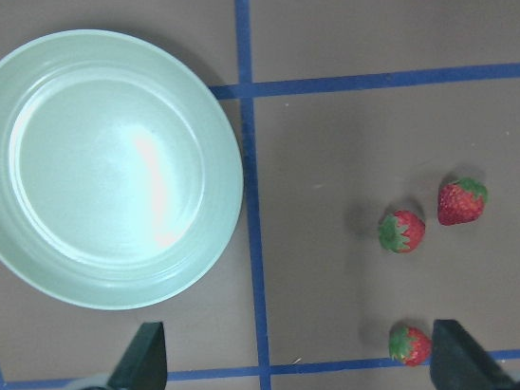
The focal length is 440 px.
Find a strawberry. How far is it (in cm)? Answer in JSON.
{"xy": [463, 197], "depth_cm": 30.9}
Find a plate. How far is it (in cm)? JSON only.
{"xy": [101, 176], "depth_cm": 32.5}
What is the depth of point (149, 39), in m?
0.302
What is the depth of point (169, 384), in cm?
39.5
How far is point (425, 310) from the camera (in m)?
0.371
